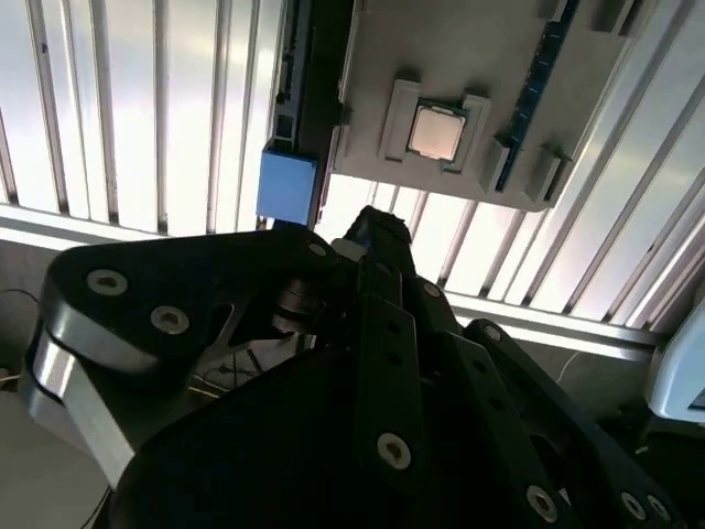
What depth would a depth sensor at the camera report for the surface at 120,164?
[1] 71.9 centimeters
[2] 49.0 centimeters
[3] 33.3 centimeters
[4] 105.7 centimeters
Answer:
3
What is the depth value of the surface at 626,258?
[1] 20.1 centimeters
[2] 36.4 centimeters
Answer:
2
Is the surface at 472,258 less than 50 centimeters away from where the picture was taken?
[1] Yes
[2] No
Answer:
1
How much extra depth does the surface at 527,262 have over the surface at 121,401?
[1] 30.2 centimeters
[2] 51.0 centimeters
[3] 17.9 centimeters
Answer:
1
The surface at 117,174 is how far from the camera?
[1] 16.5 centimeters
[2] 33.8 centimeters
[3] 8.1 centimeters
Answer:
2
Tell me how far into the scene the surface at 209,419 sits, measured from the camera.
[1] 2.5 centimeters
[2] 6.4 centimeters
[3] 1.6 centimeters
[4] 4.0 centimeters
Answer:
2
